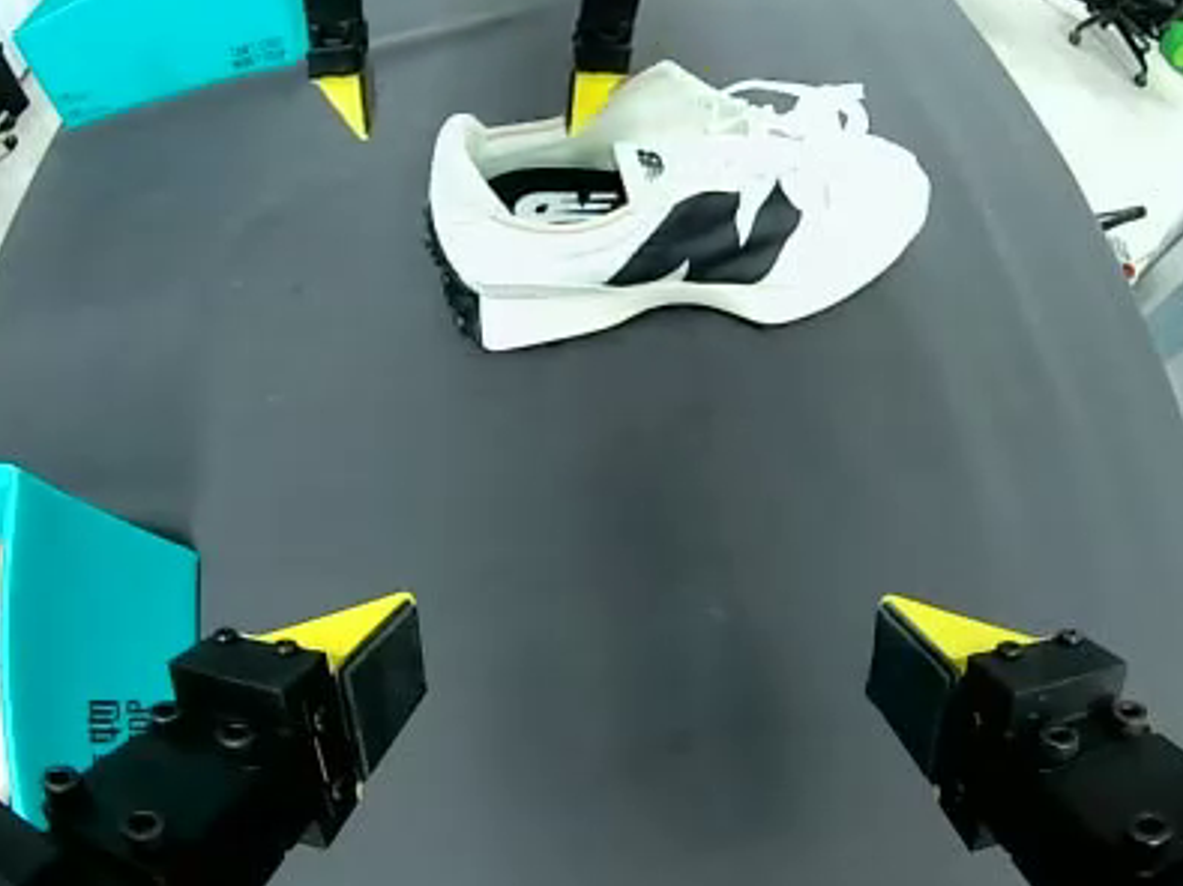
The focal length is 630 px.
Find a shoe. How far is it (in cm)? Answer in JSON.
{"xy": [699, 196], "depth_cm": 28.3}
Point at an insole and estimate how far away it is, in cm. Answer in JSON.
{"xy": [546, 196], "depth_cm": 32.1}
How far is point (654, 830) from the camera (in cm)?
23.4
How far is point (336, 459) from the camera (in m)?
0.297
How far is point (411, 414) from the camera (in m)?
0.312
